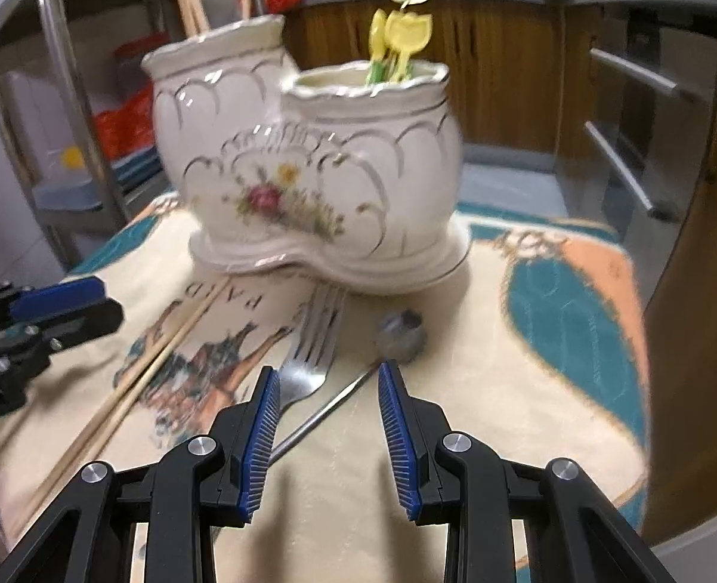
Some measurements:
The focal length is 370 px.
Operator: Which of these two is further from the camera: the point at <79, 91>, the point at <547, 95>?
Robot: the point at <547, 95>
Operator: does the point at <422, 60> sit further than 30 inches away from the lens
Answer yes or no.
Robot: yes
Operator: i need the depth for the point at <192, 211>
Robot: 7.7 inches
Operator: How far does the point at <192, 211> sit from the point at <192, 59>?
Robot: 3.6 inches
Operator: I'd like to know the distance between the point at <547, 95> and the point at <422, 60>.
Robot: 20.6 inches
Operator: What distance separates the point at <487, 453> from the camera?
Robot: 3.0 inches
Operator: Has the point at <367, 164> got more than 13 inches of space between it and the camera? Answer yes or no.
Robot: no
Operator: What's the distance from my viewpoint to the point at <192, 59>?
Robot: 5.2 inches
